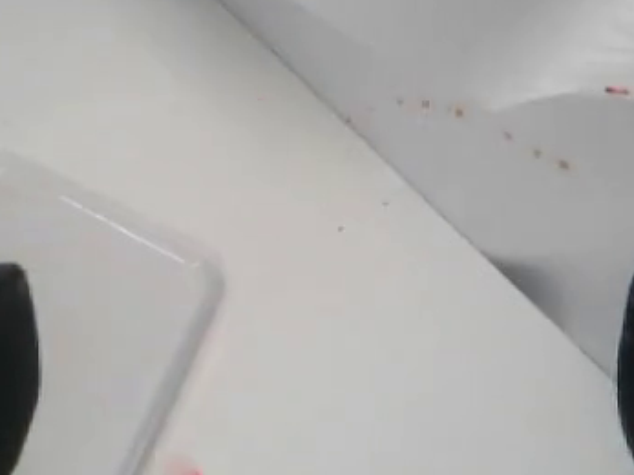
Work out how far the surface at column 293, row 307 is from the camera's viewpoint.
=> Somewhere near 607mm.
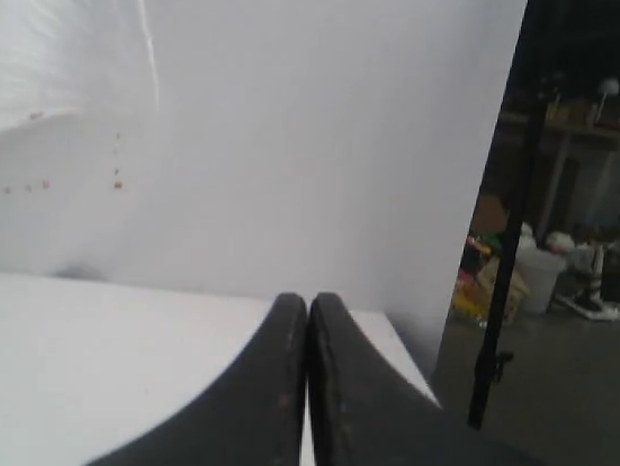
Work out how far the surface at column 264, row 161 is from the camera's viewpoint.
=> Somewhere near 679mm.
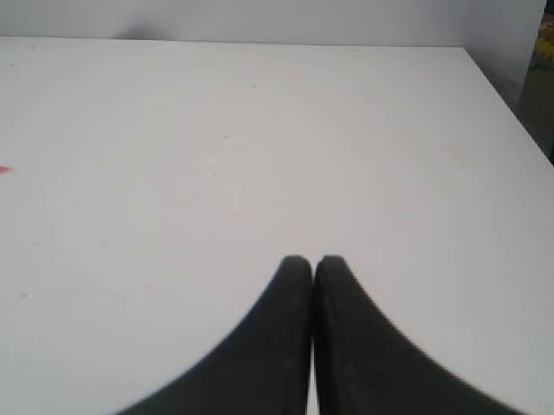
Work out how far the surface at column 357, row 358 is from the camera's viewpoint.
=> Somewhere near 77mm.
